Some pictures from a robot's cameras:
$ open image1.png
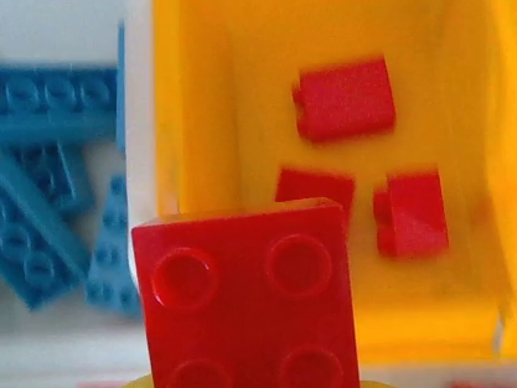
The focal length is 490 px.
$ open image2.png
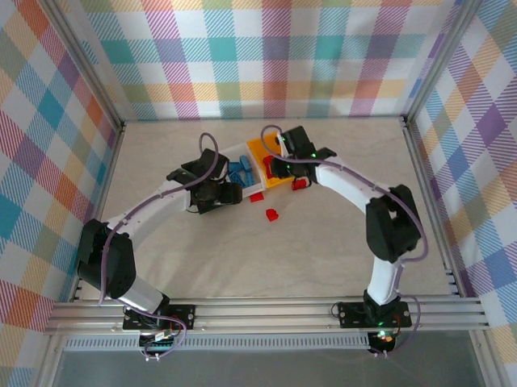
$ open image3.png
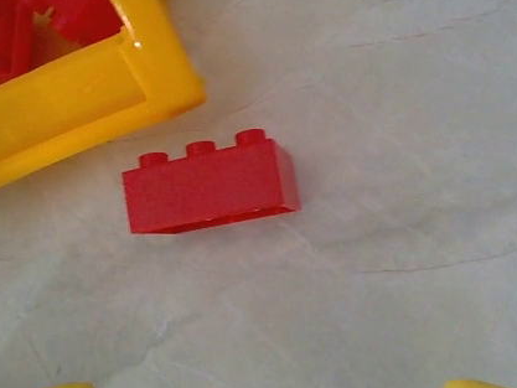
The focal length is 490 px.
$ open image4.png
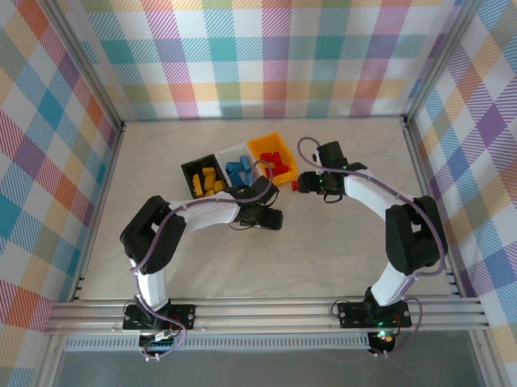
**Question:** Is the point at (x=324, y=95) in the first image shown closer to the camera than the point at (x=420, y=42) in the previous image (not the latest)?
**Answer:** nope

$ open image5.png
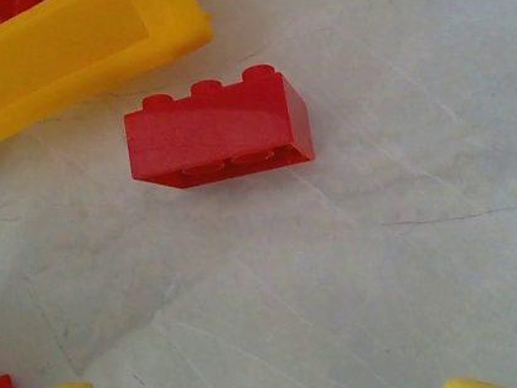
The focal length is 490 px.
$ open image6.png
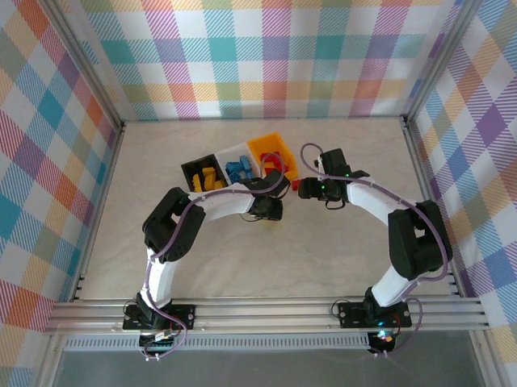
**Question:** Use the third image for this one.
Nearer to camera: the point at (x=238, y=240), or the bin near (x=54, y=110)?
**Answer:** the bin near (x=54, y=110)

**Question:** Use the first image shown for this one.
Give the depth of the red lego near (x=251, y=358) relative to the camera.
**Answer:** 0.068 meters

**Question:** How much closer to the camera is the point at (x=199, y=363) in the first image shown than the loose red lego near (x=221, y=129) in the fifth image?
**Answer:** 0.065 meters

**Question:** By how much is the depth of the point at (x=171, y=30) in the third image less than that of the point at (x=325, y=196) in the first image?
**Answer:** 0.064 meters

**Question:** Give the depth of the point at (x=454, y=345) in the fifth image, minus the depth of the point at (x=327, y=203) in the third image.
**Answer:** -0.024 meters

